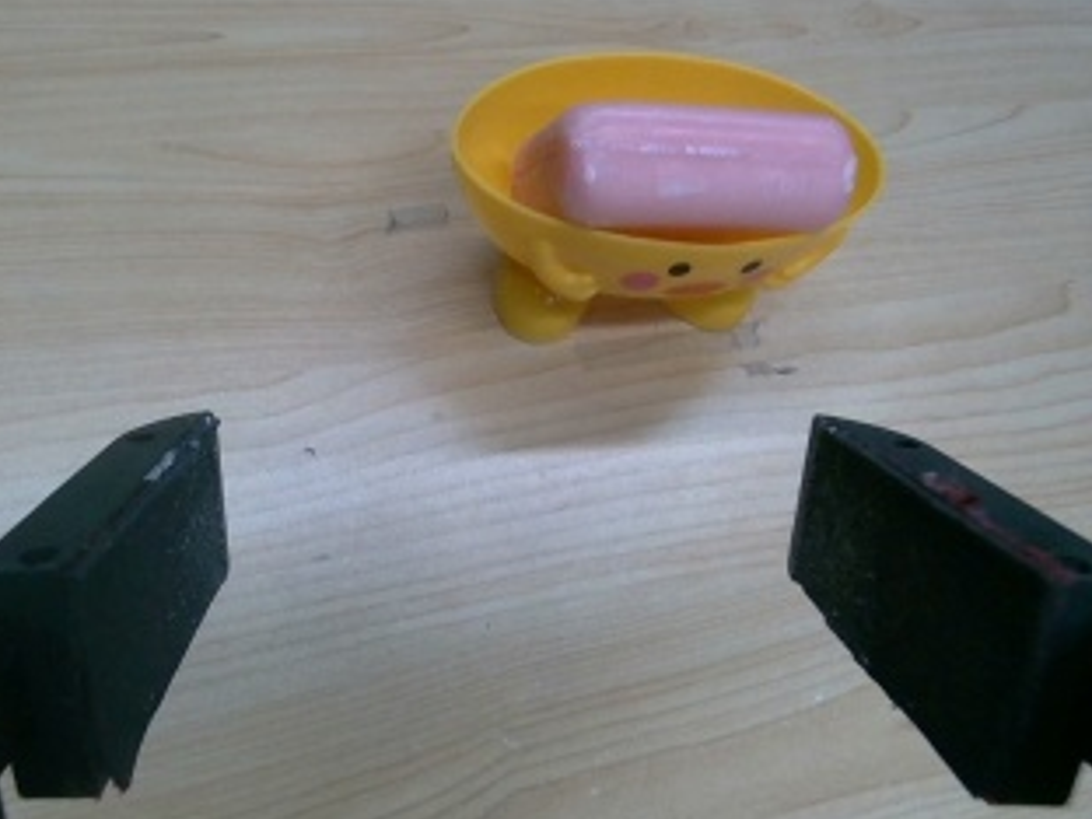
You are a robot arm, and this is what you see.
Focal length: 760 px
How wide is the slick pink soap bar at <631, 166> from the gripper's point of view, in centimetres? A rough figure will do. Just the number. 3
